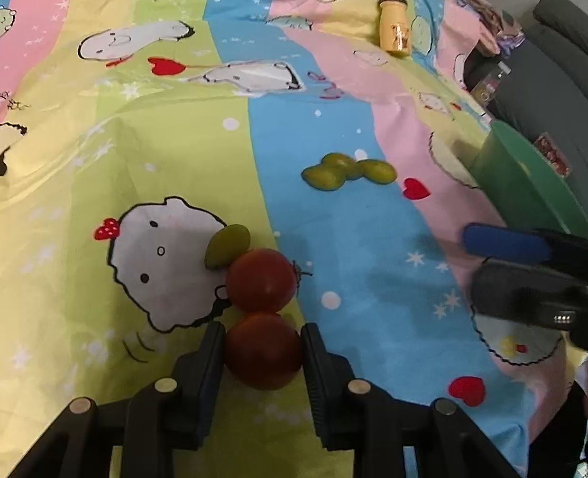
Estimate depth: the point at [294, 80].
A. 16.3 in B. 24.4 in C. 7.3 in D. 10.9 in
D.
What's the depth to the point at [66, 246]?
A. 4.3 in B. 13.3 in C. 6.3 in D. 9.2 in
A.
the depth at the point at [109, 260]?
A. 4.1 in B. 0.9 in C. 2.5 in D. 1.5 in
A.
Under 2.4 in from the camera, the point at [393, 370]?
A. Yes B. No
B.
